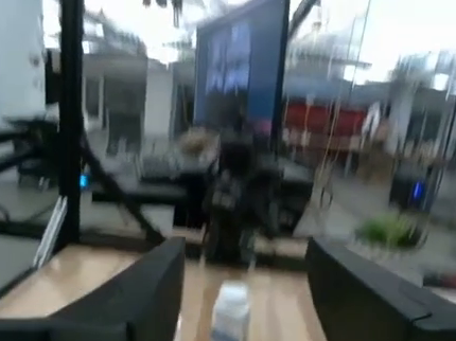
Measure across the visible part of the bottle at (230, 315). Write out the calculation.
Real span ~ 5.0 cm
Endpoints: (213, 314), (248, 317)
Apparent span = sqrt((248 - 213)**2 + (317 - 314)**2) = 35 px
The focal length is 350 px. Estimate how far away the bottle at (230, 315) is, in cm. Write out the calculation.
Distance from the camera = focal length * real span / apparent span = 350 * 5.0 / 35 = 50.0 cm
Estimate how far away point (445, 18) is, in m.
3.59
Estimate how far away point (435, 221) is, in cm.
375.2
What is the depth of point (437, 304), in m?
0.06
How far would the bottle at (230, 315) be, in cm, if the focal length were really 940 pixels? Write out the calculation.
Distance from the camera = focal length * real span / apparent span = 940 * 5.0 / 35 = 134.3 cm
